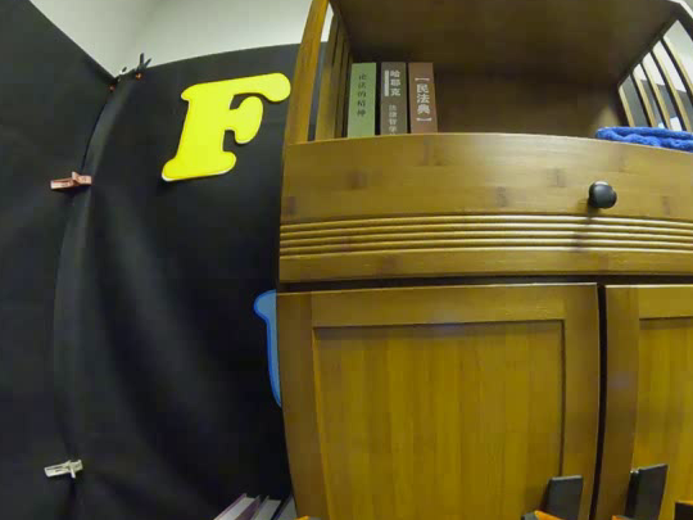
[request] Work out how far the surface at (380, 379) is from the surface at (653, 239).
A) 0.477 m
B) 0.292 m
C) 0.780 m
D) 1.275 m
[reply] B
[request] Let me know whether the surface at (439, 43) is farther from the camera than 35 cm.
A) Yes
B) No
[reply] A
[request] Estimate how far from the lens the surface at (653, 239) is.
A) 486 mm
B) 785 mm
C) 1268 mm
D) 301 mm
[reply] D
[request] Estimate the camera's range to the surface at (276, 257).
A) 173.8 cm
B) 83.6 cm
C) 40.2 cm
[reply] B
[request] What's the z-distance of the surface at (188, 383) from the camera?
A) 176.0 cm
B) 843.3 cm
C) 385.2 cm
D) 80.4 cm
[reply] D
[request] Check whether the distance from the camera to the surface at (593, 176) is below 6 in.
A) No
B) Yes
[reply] A
